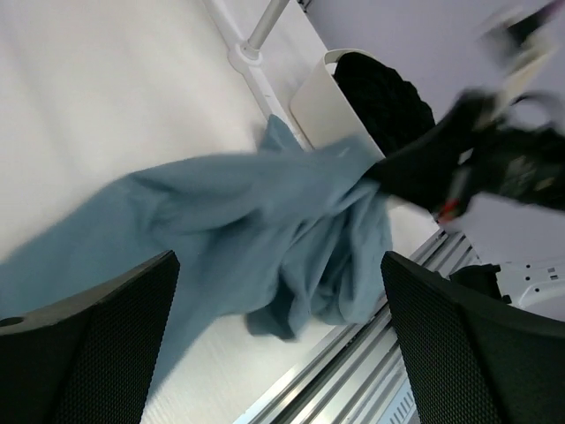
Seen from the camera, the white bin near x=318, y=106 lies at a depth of 0.578 m.
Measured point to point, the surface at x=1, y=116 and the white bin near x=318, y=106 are 0.424 m apart.
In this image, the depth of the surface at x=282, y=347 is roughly 0.428 m.
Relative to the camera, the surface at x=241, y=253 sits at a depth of 0.348 m.
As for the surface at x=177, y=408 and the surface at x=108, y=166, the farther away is the surface at x=108, y=166.
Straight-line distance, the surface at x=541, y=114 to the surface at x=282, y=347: 0.662 m.
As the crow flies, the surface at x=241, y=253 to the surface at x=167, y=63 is 0.339 m.
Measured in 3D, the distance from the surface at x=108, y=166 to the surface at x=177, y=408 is 0.271 m.
